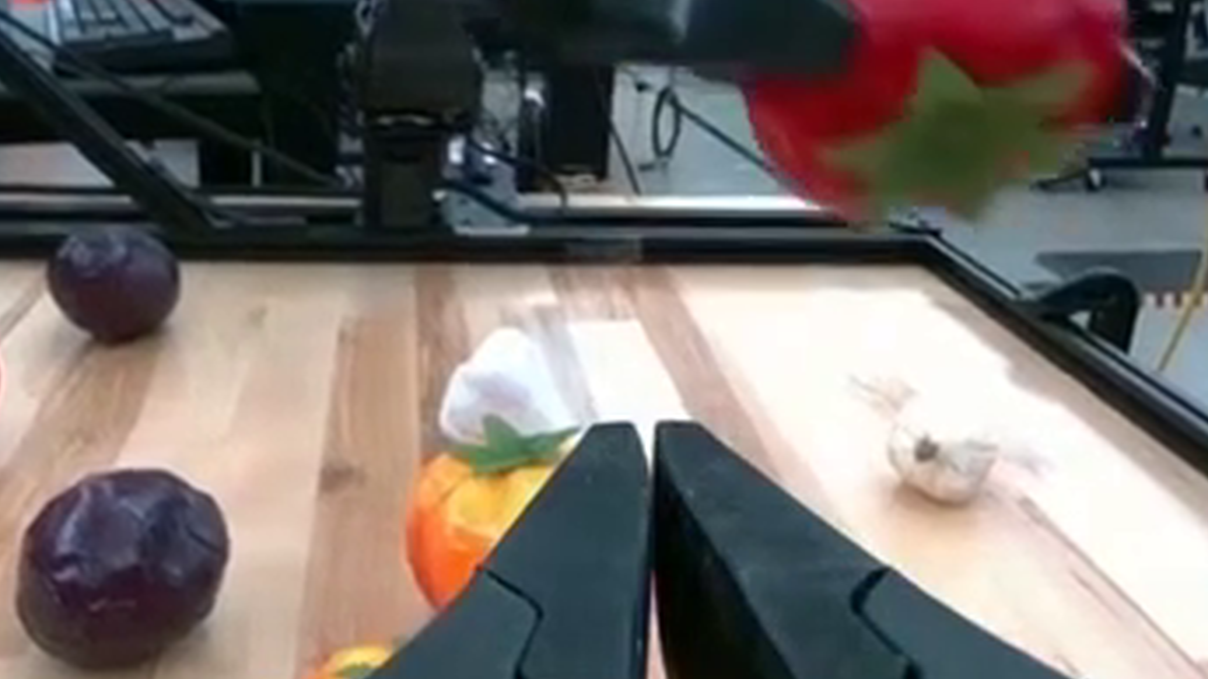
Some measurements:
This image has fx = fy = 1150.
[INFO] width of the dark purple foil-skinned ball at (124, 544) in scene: 0.06 m.
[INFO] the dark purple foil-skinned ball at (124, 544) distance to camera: 0.36 m.
